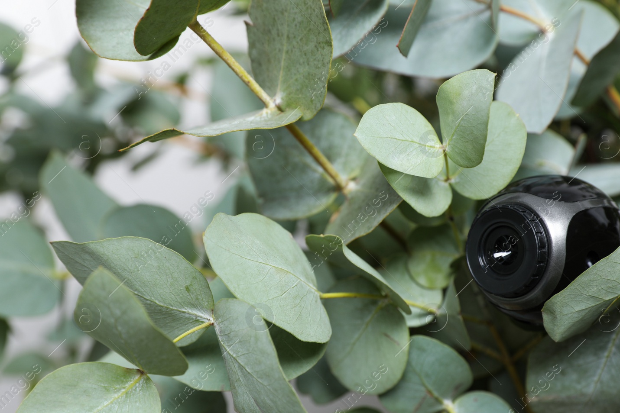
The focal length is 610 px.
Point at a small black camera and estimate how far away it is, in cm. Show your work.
Position in the image: (540, 240)
Opposite edges: (476, 282), (608, 196)
Span in pixels = sqrt((608 - 476)^2 + (282 - 196)^2) = 158 px
True span: about 3.7 cm
Depth = focal length * true span / span in pixels = 610 * 3.7 / 158 = 14.3 cm
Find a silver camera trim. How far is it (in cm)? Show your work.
Position in the image: (554, 241)
Opposite edges: (521, 310), (559, 201)
Span in pixels = sqrt((559 - 521)^2 + (310 - 201)^2) = 115 px
True span: about 2.7 cm
Depth = focal length * true span / span in pixels = 610 * 2.7 / 115 = 14.3 cm
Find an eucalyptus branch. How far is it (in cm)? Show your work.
Position in the image: (267, 102)
Opposite edges: (193, 20), (345, 185)
Span in pixels = sqrt((345 - 193)^2 + (185 - 20)^2) = 224 px
True span: about 5.9 cm
Depth = focal length * true span / span in pixels = 610 * 5.9 / 224 = 16.1 cm
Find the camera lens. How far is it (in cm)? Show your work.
Position in the image: (508, 250)
Opposite edges: (507, 296), (508, 204)
Span in pixels = sqrt((508 - 507)^2 + (296 - 204)^2) = 92 px
True span: about 2.2 cm
Depth = focal length * true span / span in pixels = 610 * 2.2 / 92 = 14.6 cm
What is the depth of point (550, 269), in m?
0.139
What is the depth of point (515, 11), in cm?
19.4
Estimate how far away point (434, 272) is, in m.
0.174
